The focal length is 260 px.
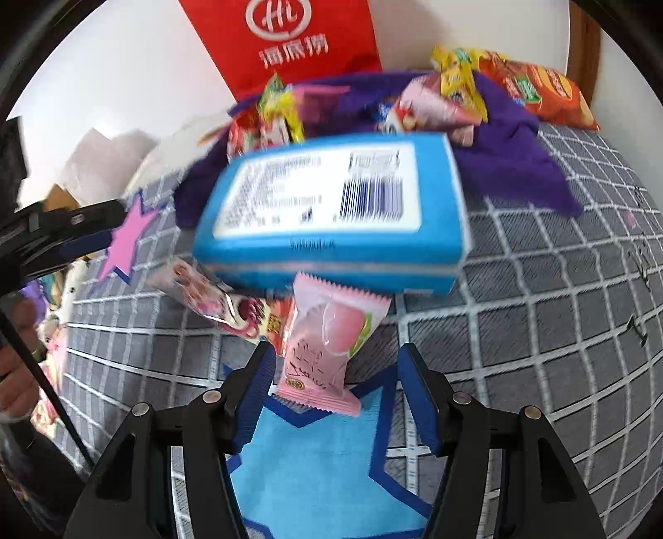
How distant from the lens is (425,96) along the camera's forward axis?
0.141 m

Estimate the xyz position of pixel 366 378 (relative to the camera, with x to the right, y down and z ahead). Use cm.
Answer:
(1.7, 5.4, 13.7)

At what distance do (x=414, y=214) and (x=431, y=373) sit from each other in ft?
0.225

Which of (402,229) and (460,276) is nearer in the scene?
(402,229)

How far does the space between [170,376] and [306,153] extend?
0.192 meters

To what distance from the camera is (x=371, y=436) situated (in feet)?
0.392

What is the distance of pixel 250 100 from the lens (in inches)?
11.04

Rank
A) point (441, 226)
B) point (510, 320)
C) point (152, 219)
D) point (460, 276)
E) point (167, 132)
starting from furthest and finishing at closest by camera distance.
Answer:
point (167, 132) → point (152, 219) → point (460, 276) → point (510, 320) → point (441, 226)

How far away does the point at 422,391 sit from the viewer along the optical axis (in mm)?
79

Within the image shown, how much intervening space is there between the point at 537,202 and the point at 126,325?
1.328 ft

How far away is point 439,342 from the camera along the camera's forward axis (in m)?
0.135

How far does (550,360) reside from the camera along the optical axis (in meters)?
0.111

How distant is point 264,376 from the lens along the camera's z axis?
0.302 feet

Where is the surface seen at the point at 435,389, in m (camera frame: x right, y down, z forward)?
(0.033, 0.036, 0.076)

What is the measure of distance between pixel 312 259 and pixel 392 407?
0.090 m

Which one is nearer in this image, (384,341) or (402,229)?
(402,229)

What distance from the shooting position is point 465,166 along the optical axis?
15.2cm

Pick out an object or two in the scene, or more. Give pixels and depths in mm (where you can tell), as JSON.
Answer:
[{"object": "pink peach snack packet", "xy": [327, 344]}, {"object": "pink-white wrapper", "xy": [199, 294], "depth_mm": 158}, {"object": "blue star", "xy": [315, 464], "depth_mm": 117}]
